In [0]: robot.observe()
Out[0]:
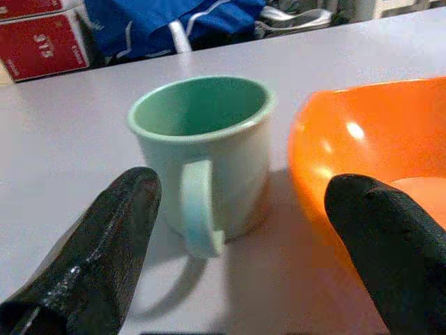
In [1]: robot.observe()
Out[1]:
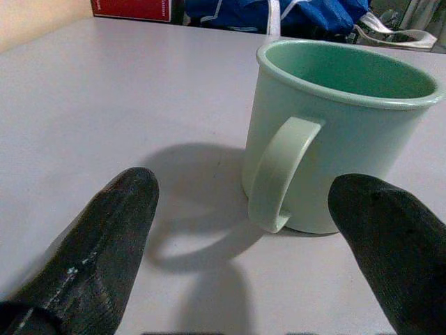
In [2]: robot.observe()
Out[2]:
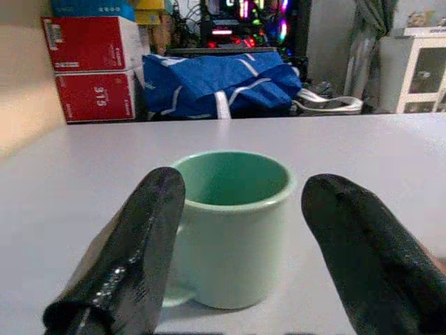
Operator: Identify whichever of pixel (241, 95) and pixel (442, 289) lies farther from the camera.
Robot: Ranking pixel (241, 95) and pixel (442, 289) by depth, the farther comes out as pixel (241, 95).
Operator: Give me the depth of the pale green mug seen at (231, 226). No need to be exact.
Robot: The z-distance from the camera to the pale green mug seen at (231, 226) is 16 centimetres.
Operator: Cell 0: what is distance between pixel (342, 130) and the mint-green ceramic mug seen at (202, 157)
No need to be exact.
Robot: Straight-line distance, pixel (342, 130) to the mint-green ceramic mug seen at (202, 157): 11 centimetres.
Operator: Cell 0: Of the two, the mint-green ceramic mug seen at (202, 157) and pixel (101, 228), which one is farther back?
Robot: Comparing pixel (101, 228) and the mint-green ceramic mug seen at (202, 157), the more distant object is the mint-green ceramic mug seen at (202, 157).
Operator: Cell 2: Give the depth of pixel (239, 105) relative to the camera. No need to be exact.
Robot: Pixel (239, 105) is at a depth of 63 centimetres.
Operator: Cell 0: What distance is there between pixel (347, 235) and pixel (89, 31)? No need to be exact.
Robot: Pixel (347, 235) and pixel (89, 31) are 67 centimetres apart.
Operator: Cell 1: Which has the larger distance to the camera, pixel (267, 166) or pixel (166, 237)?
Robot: Of pixel (267, 166) and pixel (166, 237), the one farther from the camera is pixel (166, 237).
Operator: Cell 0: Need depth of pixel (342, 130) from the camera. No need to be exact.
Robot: From the lens, pixel (342, 130) is about 20 centimetres away.
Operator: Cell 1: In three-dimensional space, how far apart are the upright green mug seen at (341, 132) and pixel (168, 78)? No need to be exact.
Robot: A straight line from the upright green mug seen at (341, 132) to pixel (168, 78) would be 24 centimetres long.
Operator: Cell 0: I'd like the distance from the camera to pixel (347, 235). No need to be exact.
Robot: Along the camera's viewing axis, pixel (347, 235) is 9 centimetres out.
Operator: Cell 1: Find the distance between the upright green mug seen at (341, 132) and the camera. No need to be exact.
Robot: By my estimate, the upright green mug seen at (341, 132) is 11 centimetres from the camera.
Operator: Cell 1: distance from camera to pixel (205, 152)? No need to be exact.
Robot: Looking through the camera, pixel (205, 152) is about 21 centimetres away.
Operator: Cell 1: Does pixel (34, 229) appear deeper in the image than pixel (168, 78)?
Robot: No.
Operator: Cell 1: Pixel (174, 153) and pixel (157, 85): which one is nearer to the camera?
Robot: Comparing pixel (174, 153) with pixel (157, 85), the nearer to the camera is pixel (174, 153).
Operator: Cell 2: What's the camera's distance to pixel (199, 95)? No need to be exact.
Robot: Pixel (199, 95) is at a depth of 59 centimetres.
